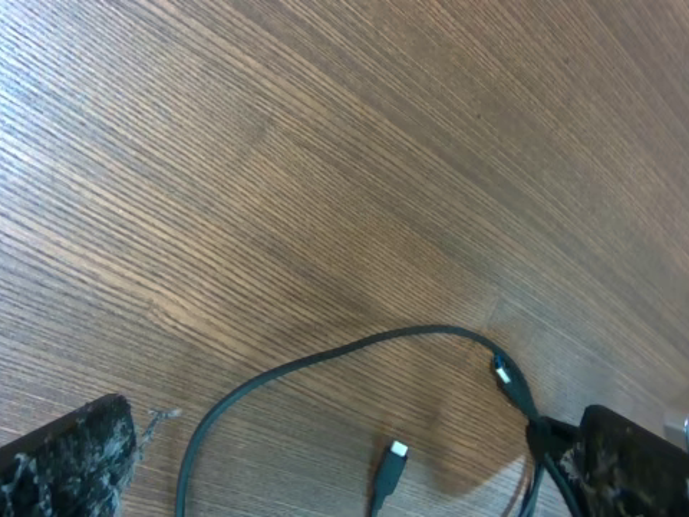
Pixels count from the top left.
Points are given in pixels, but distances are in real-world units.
**Question:** Tell me the distance between point (638, 325) and point (452, 193).
**Answer:** 8 in

**Question:** Point (638, 325) closer than 5 in to the lens?
**Answer:** no

**Question:** Is point (650, 150) nearer the camera than point (411, 26), or is it the reverse?
**Answer:** point (411, 26)

**Question:** What's the camera depth reading for point (659, 443)?
**Answer:** 3 in

**Question:** How much larger is the depth of point (452, 193) than that of point (73, 297)?
**Answer:** 3 in

**Question:** Distance of point (530, 241) from the lens?
**Answer:** 11 in

**Question:** how far is it point (530, 241) to point (73, 297)
**Answer:** 9 in

